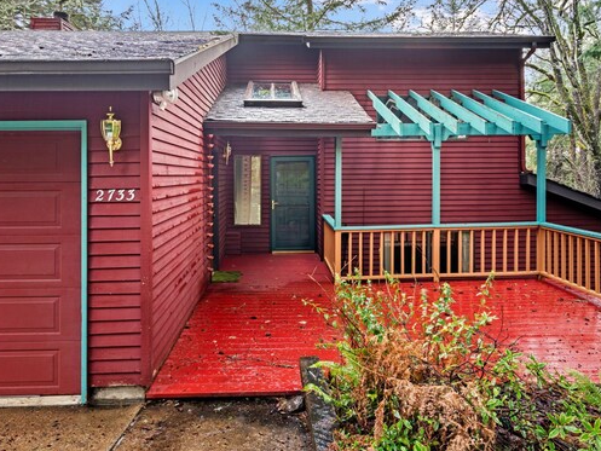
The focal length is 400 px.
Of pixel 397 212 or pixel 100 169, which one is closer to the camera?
pixel 100 169

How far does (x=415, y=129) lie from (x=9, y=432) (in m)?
5.51

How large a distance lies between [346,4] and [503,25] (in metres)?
4.67

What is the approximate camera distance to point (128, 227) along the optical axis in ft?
9.72

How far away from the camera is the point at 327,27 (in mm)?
12783

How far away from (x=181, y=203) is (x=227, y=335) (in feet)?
4.79

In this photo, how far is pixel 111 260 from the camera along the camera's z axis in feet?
9.67

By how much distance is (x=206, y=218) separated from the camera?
579 centimetres

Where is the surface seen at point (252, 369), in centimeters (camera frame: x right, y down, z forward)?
(-40, 118, 323)

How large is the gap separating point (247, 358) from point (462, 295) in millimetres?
3257

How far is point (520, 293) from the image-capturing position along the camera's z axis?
5.41 metres

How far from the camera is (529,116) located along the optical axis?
544 centimetres

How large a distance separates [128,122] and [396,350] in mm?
2405

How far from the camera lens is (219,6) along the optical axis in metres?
12.8

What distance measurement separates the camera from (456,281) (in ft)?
19.8

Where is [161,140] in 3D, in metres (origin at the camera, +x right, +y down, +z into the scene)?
(-1.18, -0.72, 3.33)

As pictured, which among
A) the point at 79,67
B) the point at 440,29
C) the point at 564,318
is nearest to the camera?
the point at 79,67

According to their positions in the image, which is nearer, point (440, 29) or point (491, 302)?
point (491, 302)

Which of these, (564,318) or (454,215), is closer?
(564,318)

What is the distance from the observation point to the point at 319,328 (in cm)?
419

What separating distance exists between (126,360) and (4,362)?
882 mm

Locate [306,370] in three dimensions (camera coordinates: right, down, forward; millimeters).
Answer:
(40, 986, 2685)

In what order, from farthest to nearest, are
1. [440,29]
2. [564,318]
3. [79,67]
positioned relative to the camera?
[440,29] > [564,318] > [79,67]
